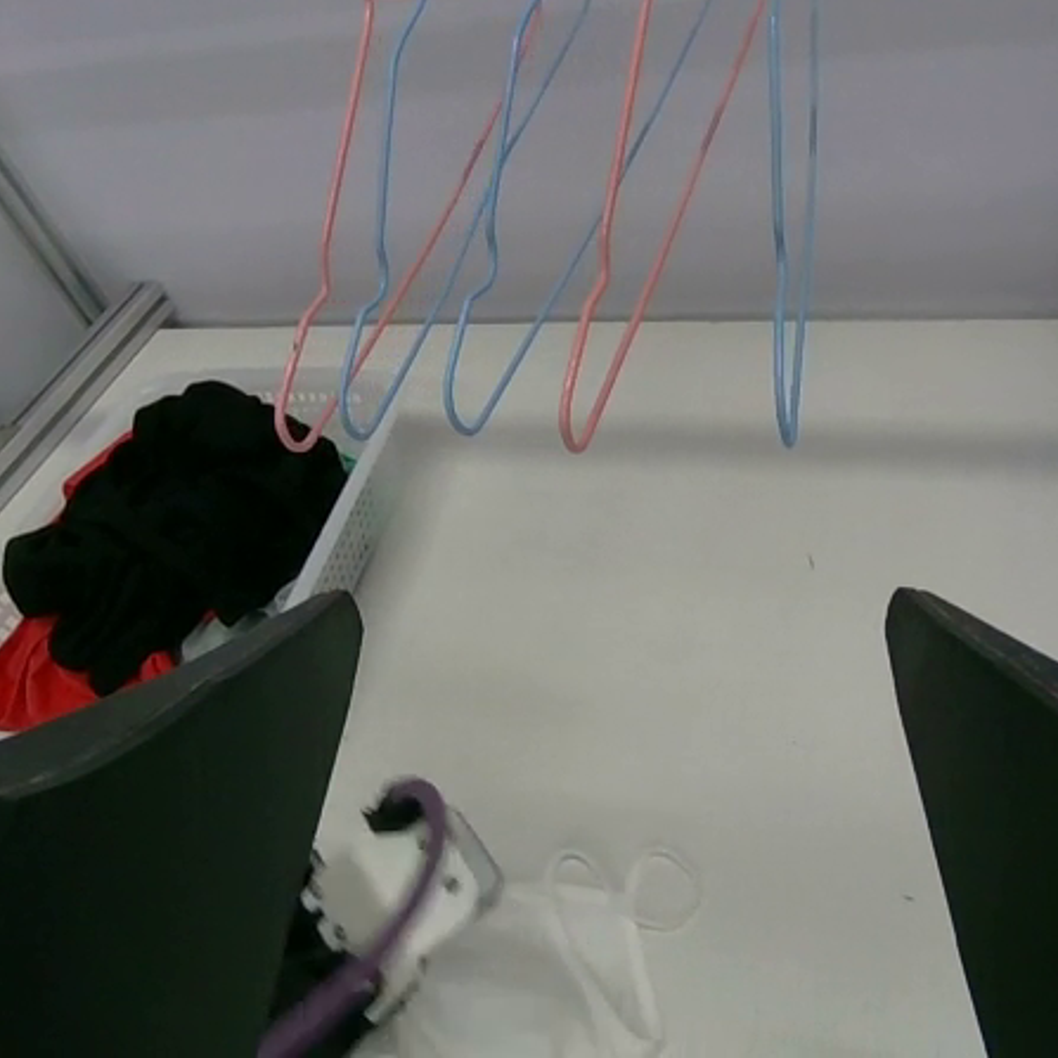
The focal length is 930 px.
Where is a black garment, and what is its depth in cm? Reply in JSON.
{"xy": [202, 514], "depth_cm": 59.0}
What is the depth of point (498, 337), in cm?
93.7
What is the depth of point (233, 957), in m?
0.104
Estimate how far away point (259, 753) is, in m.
0.111
